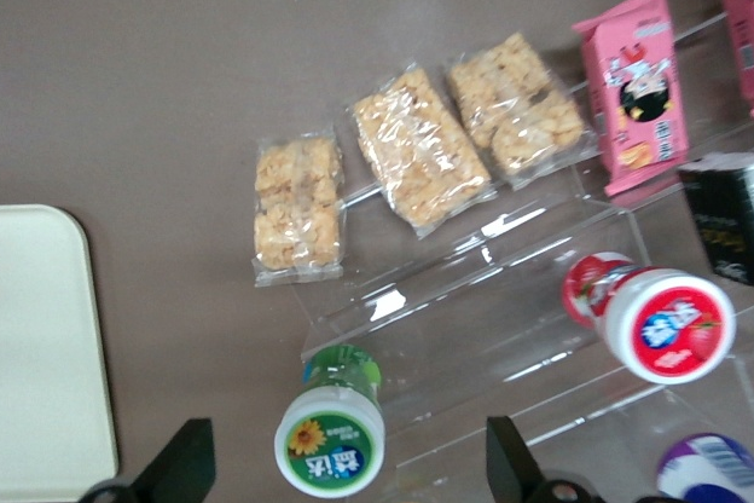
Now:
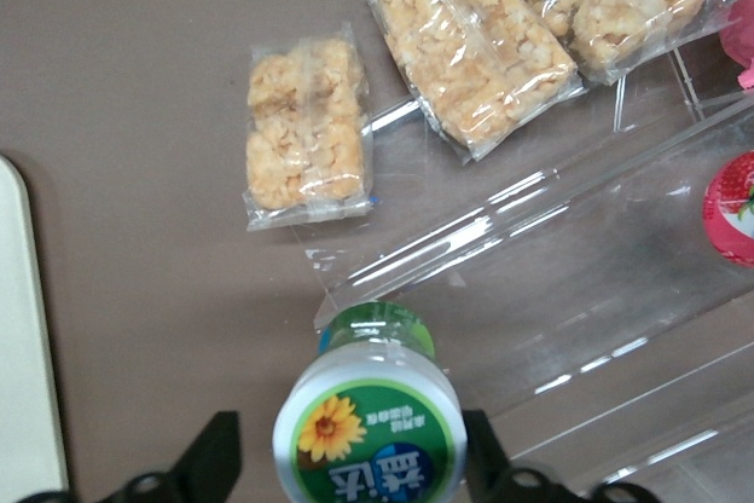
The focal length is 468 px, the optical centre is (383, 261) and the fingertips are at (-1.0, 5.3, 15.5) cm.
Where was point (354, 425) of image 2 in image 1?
[320, 435]
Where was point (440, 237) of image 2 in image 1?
[394, 289]
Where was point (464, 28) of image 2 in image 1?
[414, 141]
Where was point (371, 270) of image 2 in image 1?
[344, 310]
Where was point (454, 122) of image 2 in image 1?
[404, 211]
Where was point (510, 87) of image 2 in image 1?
[444, 189]
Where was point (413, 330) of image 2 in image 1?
[365, 368]
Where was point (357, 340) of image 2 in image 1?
[324, 383]
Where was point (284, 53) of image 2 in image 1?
[282, 147]
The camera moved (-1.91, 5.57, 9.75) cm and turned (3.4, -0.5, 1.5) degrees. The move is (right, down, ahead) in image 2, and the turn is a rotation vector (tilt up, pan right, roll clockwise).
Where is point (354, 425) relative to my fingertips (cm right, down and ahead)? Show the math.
Match in image 1: (320, 435)
Lens distortion: small
With the camera's turn undone = (320, 435) rotated by (-3.4, 0.5, -1.5) degrees = (328, 469)
Shift in y = 469 - 425 = 44 px
Pixels from centre = 469 - 261 = 208 px
Depth = (focal length * move down - pixels from centre * move ahead) / shift = (468 * 5.57 - 208 * 9.75) / 44 = (2606.76 - 2028) / 44 = 578.76 / 44 = 13.2 cm
Right of the camera = (x - centre x) * depth / focal length = (354 - 383) * 13.2 / 468 = -0.8 cm
Down from the camera = (y - centre y) * depth / focal length = (425 - 261) * 13.2 / 468 = 4.6 cm
Offset = (right, down, depth) - fingertips = (-0.8, 4.6, 13.2) - (-1.0, 5.3, 15.5) = (0.2, -0.7, -2.3) cm
Between the fingers? yes
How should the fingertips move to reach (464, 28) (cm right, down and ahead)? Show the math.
Match in image 1: (414, 141)
Lens distortion: small
With the camera's turn undone = (414, 141) rotated by (-3.4, 0.5, -1.5) degrees = (415, 169)
Shift in y = 169 - 28 = 141 px
Pixels from centre = 169 - 261 = -92 px
Depth = (focal length * move down - pixels from centre * move ahead) / shift = (468 * 5.57 - (-92) * 9.75) / 141 = (2606.76 - (-897)) / 141 = 3503.76 / 141 = 24.8 cm
Right of the camera: about 4.4 cm
Down from the camera: about -12.5 cm
Offset = (right, down, depth) - fingertips = (4.4, -12.5, 24.8) - (-1.0, 5.3, 15.5) = (5.4, -17.8, 9.3) cm
Between the fingers? no
